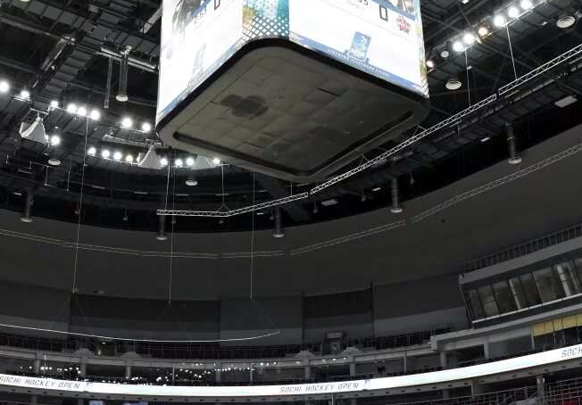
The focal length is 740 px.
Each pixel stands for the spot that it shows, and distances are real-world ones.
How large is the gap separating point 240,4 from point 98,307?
125ft

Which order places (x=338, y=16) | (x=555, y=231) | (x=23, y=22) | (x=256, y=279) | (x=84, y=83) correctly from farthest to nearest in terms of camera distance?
1. (x=256, y=279)
2. (x=555, y=231)
3. (x=84, y=83)
4. (x=23, y=22)
5. (x=338, y=16)

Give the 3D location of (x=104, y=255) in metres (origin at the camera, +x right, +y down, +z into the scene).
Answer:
(-10.57, 3.00, 41.19)

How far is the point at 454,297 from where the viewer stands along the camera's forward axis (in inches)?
1639

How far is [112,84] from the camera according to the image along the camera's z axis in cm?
2752

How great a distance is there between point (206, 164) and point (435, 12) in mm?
12526

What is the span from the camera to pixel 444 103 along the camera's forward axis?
29283 millimetres

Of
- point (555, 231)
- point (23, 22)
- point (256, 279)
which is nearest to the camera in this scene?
point (23, 22)

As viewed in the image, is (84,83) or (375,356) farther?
(375,356)

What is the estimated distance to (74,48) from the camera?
22.4m

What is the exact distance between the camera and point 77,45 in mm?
22142

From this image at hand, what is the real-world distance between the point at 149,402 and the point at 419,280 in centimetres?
1743

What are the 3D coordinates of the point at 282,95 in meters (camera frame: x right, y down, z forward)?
(-0.12, -1.34, 9.54)

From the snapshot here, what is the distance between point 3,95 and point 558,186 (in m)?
23.1

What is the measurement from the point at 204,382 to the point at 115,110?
854 inches

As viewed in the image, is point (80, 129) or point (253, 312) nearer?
point (80, 129)

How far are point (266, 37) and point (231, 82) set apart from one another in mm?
814

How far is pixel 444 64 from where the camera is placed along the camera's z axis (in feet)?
81.9

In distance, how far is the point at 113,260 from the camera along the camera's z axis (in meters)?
41.7

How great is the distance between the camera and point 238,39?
877cm

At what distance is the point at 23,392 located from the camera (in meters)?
39.4

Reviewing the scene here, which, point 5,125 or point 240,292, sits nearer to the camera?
point 5,125

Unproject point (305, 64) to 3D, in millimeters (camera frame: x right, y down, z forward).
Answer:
(154, -1616, 8991)
